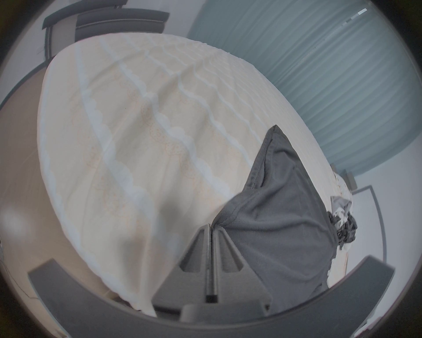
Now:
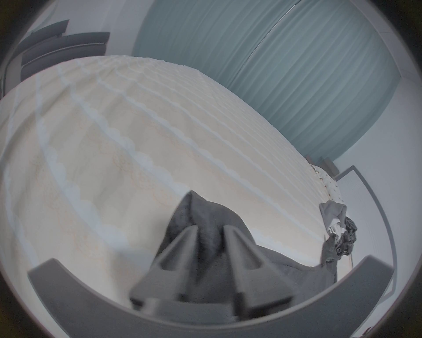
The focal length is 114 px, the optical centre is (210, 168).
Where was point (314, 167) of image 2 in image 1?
[335, 174]
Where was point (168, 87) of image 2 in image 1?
[248, 82]
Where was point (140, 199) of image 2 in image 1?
[261, 129]
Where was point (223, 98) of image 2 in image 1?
[275, 96]
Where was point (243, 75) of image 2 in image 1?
[290, 77]
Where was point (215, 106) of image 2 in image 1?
[272, 101]
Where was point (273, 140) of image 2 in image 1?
[305, 137]
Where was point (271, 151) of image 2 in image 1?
[303, 141]
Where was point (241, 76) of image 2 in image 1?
[287, 77]
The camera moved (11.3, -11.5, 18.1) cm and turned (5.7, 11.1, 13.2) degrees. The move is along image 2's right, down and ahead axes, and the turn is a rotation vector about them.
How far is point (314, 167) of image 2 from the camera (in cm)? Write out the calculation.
Match in image 1: (335, 174)
Lens distortion: too large to triangulate
Estimated depth ~ 96.8 cm
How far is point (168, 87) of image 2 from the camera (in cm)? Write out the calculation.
Match in image 1: (248, 82)
Lens distortion: too large to triangulate
Estimated depth ~ 26.5 cm
